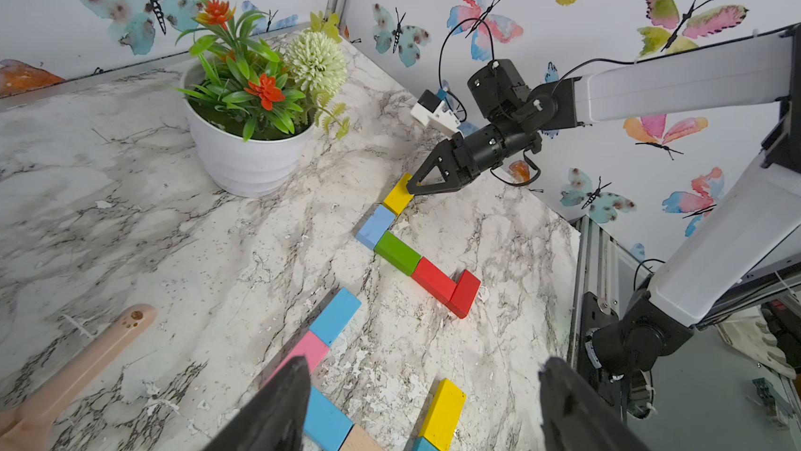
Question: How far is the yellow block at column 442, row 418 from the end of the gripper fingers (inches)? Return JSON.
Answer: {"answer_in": 11.9}

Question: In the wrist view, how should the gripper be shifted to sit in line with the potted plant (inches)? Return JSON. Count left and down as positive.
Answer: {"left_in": 5.8, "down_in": -1.2}

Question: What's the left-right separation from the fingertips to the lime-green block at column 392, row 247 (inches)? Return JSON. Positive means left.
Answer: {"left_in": 1.6}

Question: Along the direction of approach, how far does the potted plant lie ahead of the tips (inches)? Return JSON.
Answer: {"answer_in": 9.1}

